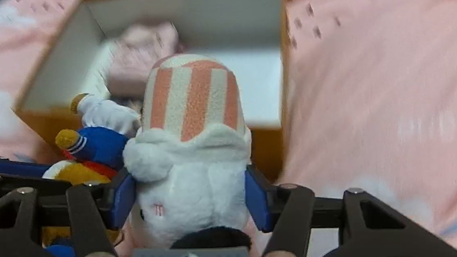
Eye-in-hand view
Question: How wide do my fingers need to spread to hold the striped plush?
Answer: Approximately 5.9 cm.

